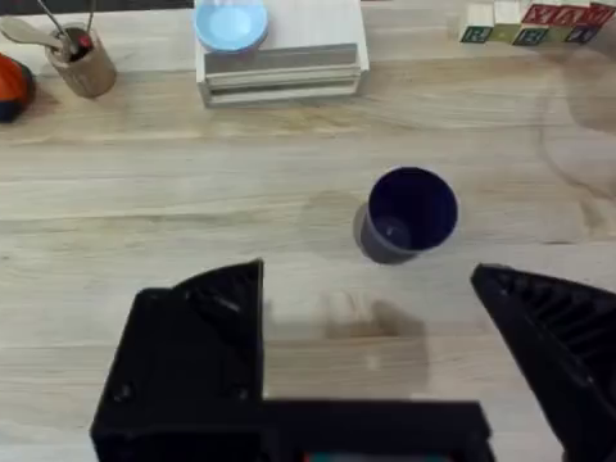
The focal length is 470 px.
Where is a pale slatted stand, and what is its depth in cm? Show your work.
Location: (309, 59)
Edge pixels: (196, 56), (365, 43)
Span in pixels = √((365 - 196)² + (56 - 43)²) = 169 px
Actual span ≈ 18.2 cm
Depth = focal length × actual span / span in pixels = 470 × 18.2 / 169 = 50.6 cm
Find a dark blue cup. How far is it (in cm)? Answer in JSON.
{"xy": [410, 218], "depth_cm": 48.3}
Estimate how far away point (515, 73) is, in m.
0.546
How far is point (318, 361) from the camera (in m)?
0.466
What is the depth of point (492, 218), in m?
0.500
